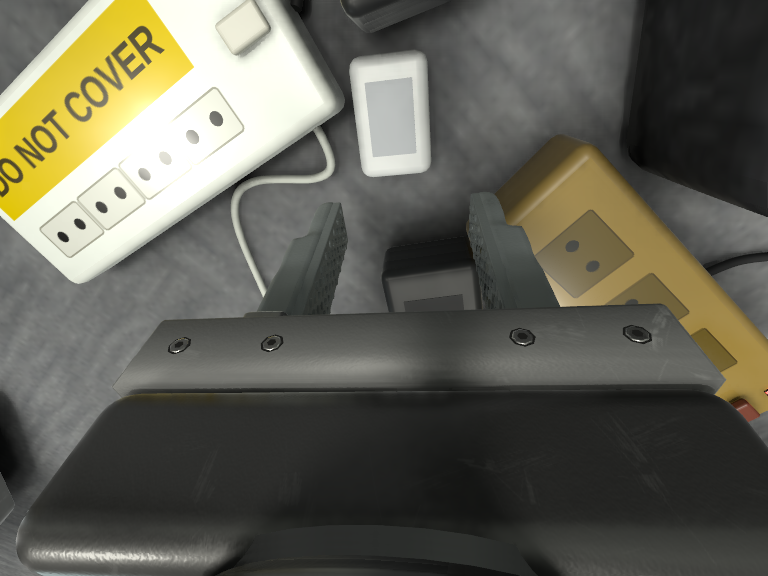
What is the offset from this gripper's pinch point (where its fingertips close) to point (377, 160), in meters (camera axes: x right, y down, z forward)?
(-0.013, -0.040, 0.041)

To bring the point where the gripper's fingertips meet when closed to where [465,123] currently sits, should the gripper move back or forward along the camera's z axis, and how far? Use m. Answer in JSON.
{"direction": "forward", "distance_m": 0.054}

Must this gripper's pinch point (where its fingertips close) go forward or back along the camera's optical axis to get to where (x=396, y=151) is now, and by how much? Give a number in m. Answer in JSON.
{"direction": "forward", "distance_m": 0.038}

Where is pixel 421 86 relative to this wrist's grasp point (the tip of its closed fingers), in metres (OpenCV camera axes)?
(0.009, -0.071, 0.023)

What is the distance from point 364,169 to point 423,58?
61mm

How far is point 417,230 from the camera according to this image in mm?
249

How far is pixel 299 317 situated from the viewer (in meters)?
0.081

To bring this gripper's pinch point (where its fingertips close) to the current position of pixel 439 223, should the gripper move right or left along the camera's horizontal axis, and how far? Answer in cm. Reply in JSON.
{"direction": "right", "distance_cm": 2.8}

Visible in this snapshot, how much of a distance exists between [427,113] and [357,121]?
0.123ft

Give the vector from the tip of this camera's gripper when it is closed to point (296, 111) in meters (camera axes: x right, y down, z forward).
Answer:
(-0.054, -0.059, 0.025)

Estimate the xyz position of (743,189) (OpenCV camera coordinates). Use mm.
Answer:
(129, -35, 131)

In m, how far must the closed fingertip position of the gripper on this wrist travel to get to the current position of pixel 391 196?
0.084

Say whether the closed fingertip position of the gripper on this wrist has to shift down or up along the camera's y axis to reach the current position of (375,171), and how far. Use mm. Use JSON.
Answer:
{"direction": "up", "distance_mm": 35}

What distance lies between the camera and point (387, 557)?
4.0 cm

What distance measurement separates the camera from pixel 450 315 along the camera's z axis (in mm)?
77

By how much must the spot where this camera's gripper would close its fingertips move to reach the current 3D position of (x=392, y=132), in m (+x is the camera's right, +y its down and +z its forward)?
(-0.005, -0.052, 0.033)

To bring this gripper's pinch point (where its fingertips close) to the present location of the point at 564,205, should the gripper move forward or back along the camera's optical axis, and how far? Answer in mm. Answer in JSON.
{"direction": "forward", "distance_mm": 23}

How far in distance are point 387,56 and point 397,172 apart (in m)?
0.056

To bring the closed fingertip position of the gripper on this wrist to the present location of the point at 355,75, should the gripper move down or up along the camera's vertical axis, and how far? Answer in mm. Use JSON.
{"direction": "up", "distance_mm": 76}

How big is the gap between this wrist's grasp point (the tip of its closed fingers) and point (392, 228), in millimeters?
90
